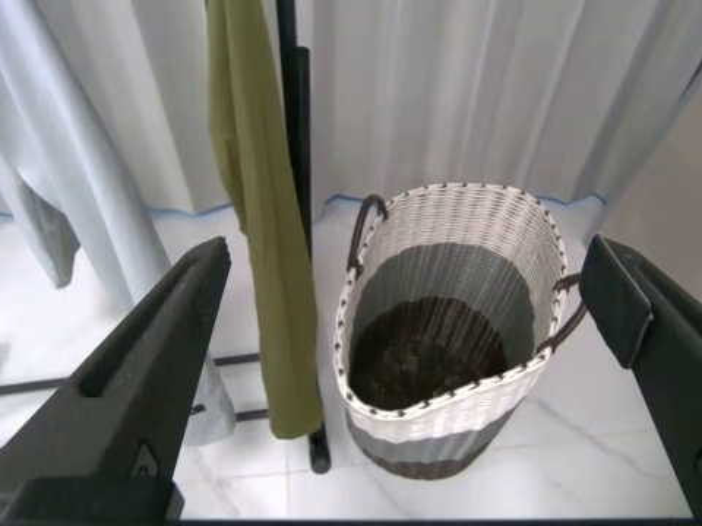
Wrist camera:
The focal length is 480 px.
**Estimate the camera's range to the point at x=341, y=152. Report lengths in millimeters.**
1376 mm

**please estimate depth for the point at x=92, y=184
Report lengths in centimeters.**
43.1 cm

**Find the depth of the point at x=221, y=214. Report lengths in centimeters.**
146.6 cm

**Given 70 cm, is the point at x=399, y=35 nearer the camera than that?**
no

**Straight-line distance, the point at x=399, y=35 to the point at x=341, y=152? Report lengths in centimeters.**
36.7 cm

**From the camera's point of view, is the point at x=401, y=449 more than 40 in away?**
no

